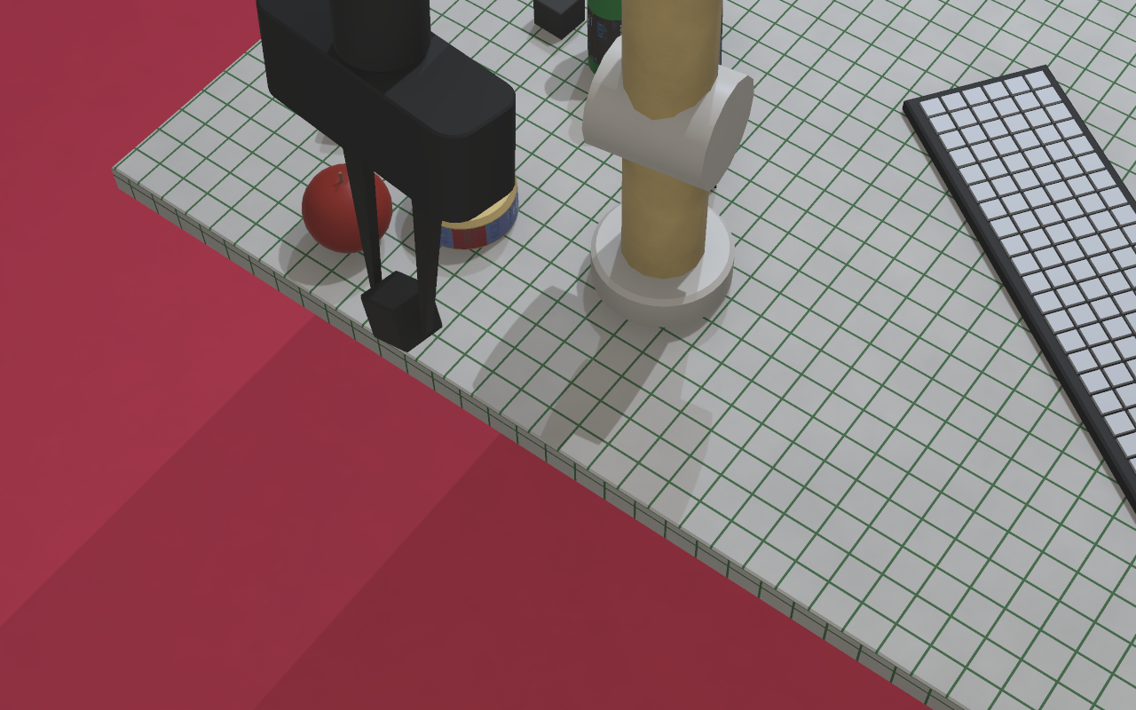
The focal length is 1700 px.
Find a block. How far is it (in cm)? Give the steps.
Position in the image: (397, 311)
Edge pixels: (378, 283), (421, 342)
Size in the image = √((421 − 378)² + (342 − 283)²) = 73 px
Physical size ≈ 3.8 cm
Depth = focal length × physical size ÷ size in the image = 1700 × 3.8 ÷ 73 = 88.5 cm
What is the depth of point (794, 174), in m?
1.388
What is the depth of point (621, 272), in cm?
129.1
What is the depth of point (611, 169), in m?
1.395
